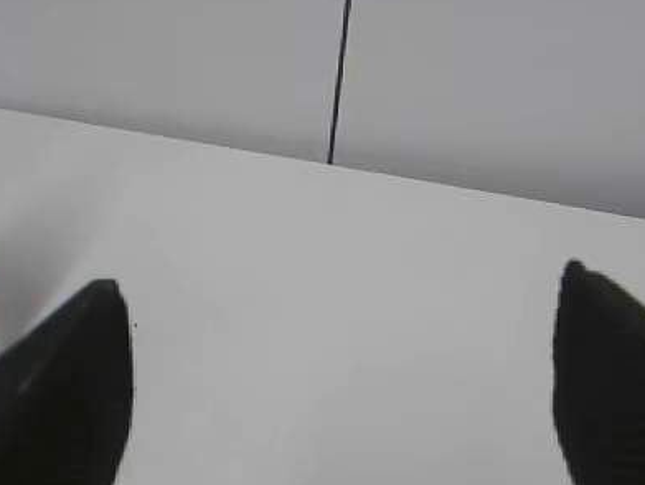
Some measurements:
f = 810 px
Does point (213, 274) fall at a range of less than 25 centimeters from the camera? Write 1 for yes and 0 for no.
0
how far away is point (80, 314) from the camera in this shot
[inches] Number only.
4.2
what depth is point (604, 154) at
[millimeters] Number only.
567
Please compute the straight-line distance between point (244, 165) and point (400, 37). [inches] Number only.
5.7
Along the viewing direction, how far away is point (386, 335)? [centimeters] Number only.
45.3
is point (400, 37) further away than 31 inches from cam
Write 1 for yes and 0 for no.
0
